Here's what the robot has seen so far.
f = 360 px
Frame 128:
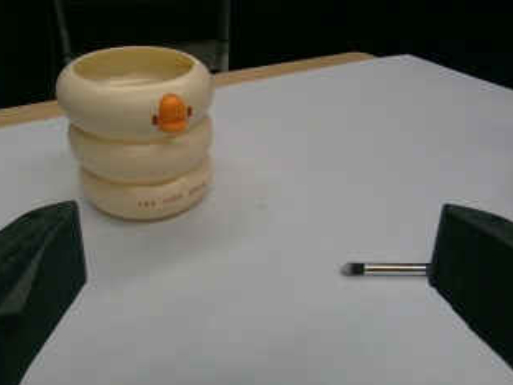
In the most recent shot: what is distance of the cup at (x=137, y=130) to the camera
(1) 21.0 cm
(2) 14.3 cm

(1) 21.0 cm

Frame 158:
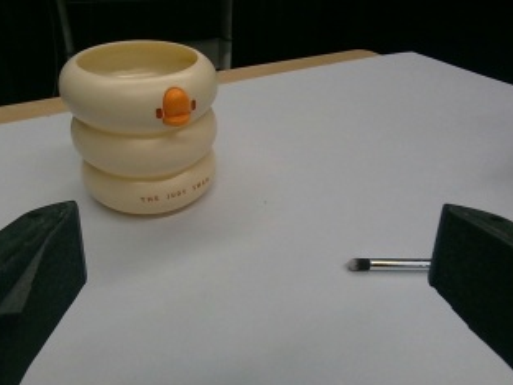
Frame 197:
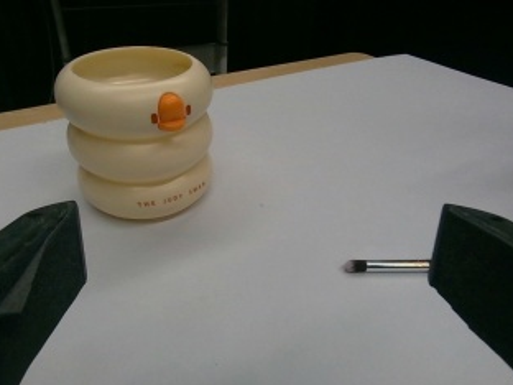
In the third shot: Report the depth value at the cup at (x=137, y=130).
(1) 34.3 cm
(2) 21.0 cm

(2) 21.0 cm

